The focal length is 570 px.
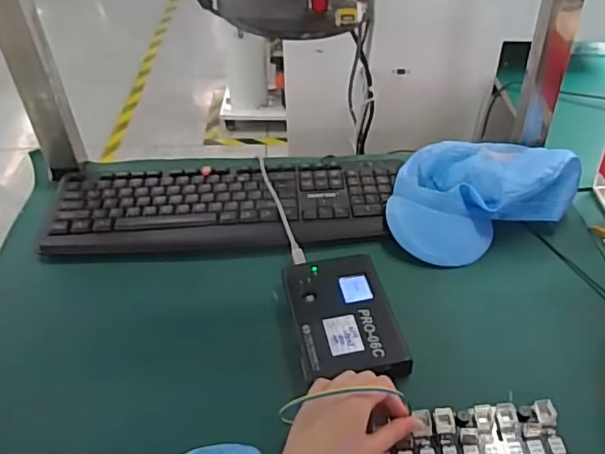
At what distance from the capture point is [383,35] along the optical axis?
1.03 metres

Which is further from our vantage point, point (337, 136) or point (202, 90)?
point (202, 90)

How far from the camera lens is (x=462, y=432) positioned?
48.1 cm

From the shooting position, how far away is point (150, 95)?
2528 mm

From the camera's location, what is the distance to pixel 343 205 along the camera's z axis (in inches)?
27.93

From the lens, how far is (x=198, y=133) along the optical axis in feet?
7.88

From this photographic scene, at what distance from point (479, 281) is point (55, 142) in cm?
56.2

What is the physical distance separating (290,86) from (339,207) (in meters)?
0.47

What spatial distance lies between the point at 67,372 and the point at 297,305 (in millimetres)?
271

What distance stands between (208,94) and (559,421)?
231.5 centimetres

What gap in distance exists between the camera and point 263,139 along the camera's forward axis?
90.98 inches

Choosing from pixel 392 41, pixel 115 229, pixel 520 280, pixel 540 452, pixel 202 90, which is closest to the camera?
pixel 540 452

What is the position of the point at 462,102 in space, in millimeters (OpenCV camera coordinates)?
(322, -249, 1129)

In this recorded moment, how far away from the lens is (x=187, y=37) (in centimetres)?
269.3

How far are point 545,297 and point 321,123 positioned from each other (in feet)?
2.02

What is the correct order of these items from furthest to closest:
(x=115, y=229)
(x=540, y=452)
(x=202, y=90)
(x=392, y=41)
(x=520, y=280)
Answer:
(x=202, y=90) → (x=392, y=41) → (x=115, y=229) → (x=520, y=280) → (x=540, y=452)

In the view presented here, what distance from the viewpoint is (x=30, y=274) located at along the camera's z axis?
2.201ft

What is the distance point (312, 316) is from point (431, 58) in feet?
2.27

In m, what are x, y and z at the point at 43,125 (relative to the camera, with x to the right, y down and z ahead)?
(-0.315, -0.124, 0.765)

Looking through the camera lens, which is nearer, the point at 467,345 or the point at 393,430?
the point at 393,430

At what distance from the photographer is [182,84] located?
2.64 m

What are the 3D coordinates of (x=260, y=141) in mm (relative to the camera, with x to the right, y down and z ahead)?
(-155, -334, 2316)

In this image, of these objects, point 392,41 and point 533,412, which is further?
point 392,41
